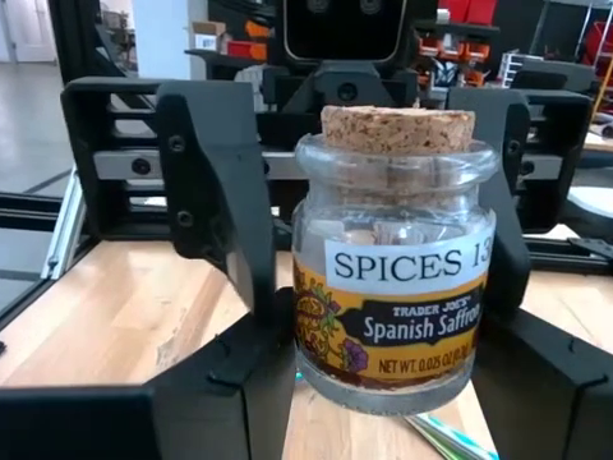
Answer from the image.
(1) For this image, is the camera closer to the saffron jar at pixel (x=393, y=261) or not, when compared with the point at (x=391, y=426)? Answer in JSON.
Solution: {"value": true}
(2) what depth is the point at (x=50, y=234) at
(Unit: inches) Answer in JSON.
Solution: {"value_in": 22.7}
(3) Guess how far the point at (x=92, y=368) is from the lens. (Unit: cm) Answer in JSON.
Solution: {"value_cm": 36.8}
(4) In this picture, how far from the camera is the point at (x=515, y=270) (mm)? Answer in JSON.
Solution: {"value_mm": 84}
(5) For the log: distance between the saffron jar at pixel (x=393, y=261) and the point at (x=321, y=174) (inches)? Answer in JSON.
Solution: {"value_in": 0.8}
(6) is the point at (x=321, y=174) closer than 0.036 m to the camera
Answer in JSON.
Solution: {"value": false}
